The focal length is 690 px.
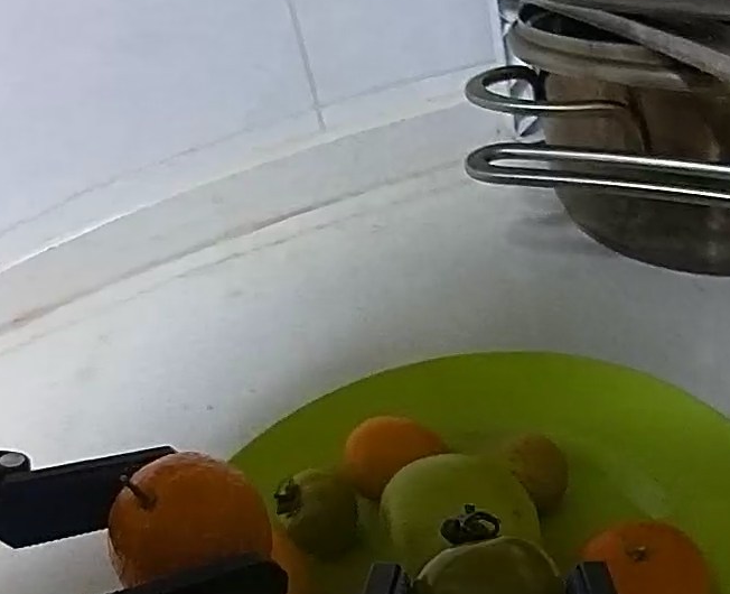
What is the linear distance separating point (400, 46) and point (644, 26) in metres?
0.21

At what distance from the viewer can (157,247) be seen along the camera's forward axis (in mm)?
456

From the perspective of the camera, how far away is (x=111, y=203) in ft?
1.46

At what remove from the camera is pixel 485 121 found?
456mm

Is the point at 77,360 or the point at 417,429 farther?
the point at 77,360

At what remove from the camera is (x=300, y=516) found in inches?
8.49

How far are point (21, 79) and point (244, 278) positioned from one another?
20.3 cm

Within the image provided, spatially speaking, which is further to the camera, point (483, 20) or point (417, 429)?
point (483, 20)

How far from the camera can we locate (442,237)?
393 millimetres

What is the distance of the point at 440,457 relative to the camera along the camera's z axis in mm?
191

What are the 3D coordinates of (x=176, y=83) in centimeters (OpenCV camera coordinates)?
(-12.4, -13.8, 41.9)

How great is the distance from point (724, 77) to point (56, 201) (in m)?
0.41

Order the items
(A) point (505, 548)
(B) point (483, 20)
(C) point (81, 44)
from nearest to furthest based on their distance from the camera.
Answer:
1. (A) point (505, 548)
2. (C) point (81, 44)
3. (B) point (483, 20)

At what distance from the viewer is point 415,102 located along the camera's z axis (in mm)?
453

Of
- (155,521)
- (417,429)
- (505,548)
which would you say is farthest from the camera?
(417,429)

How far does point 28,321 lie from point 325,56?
0.892 feet

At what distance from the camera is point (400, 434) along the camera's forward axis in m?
0.23

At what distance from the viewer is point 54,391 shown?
37.4 centimetres

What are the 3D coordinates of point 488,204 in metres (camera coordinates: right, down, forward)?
(0.074, -0.057, 0.413)

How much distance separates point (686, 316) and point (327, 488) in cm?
17.9

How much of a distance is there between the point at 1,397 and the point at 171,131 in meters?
0.20

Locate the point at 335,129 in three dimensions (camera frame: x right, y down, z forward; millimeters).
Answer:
(-22, -111, 452)

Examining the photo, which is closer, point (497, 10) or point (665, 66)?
point (665, 66)
